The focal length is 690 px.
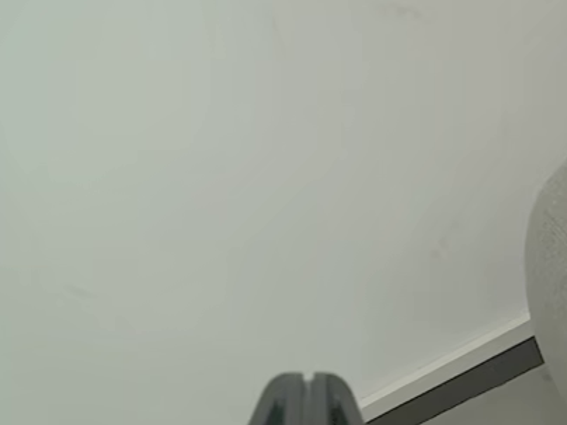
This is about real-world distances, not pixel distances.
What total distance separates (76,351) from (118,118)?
26.9 centimetres

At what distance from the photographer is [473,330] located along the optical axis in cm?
77.5

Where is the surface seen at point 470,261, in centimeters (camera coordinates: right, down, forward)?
(20.3, 5.3, 74.4)

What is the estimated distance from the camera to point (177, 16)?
0.655m

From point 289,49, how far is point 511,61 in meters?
0.208

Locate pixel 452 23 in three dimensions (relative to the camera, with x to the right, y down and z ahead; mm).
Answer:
(153, -170, 660)

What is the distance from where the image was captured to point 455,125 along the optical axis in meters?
0.692

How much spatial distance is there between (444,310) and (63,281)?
41.8 centimetres

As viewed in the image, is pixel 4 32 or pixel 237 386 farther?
pixel 237 386

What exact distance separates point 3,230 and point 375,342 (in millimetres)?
416

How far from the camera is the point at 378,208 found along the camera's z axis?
720mm

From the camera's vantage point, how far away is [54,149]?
0.693m

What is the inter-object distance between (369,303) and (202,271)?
0.613 feet

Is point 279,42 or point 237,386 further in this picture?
point 237,386

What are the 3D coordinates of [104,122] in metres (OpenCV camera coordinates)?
(-0.171, -0.082, 0.685)

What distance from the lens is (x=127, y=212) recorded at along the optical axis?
2.348 feet

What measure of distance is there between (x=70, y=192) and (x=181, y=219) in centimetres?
11.1

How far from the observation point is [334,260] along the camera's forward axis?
29.13 inches

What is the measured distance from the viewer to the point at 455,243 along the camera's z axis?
0.736 meters

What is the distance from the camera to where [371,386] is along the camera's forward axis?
79.6 cm
